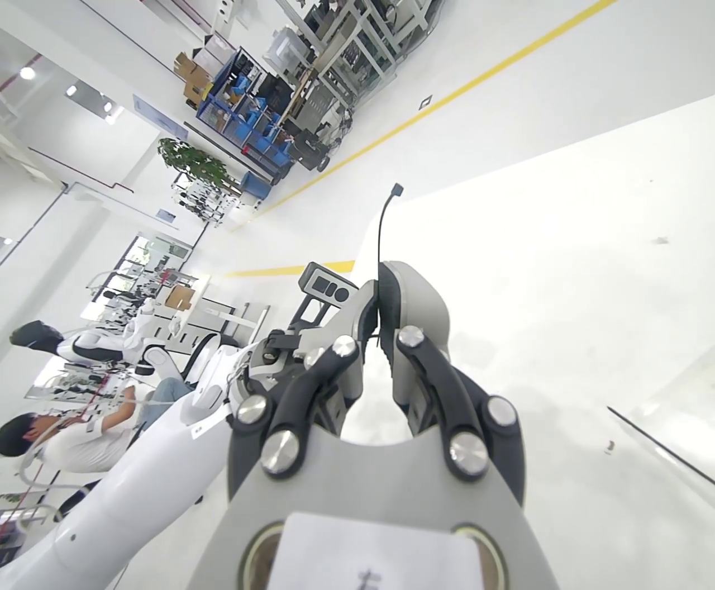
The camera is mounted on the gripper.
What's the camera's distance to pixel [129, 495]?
The camera is 24.1 cm from pixel [129, 495].
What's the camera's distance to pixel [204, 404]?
The camera is 28.6 cm from pixel [204, 404].
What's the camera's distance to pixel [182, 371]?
The camera is 255.8 cm from pixel [182, 371].
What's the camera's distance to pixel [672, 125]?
The camera is 29.8 cm from pixel [672, 125].
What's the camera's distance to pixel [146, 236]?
The camera is 528.7 cm from pixel [146, 236].
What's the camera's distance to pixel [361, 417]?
The camera is 41.0 cm from pixel [361, 417].
